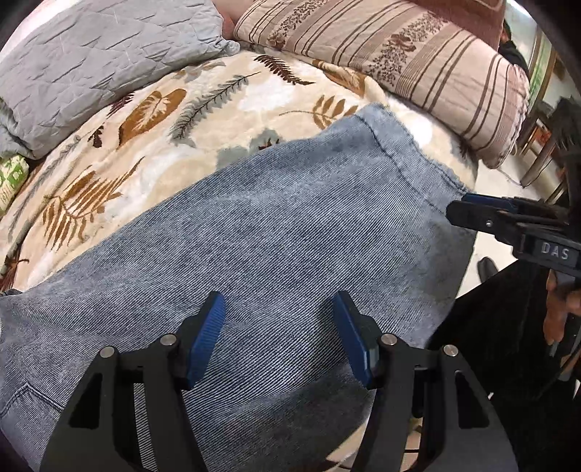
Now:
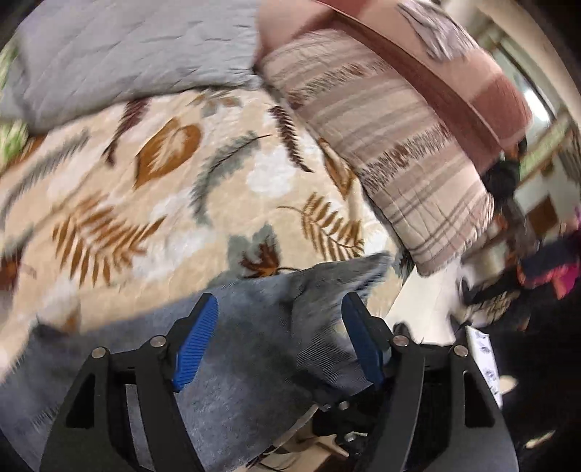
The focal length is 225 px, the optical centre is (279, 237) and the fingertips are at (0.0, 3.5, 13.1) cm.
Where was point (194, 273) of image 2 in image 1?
[167, 189]
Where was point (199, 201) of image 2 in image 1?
[179, 130]
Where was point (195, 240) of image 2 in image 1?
[168, 159]
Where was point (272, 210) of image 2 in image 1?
[273, 119]
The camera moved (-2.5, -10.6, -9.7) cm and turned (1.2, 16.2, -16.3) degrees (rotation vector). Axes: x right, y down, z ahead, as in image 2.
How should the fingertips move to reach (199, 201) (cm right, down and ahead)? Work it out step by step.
In image 1: (179, 130)
Lens distortion: too large to triangulate
Depth by eye ≈ 28.4 cm
Right of the camera ≈ -10.7 cm
Down from the camera ≈ -4.8 cm
From the fingertips = (right, down, depth) − fingertips = (-10.7, -4.8, 28.4) − (0.0, 3.5, 13.1) = (-10.7, -8.3, 15.3) cm
Between the fingers? no
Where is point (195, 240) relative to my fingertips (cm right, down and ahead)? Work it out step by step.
In image 1: (168, 159)
Lens distortion: too large to triangulate
Depth by eye ≈ 25.0 cm
Right of the camera ≈ -9.8 cm
Down from the camera ≈ 0.3 cm
From the fingertips = (right, down, depth) − fingertips = (-9.8, 0.3, 25.0) − (0.0, 3.5, 13.1) = (-9.8, -3.2, 11.9) cm
Between the fingers? no
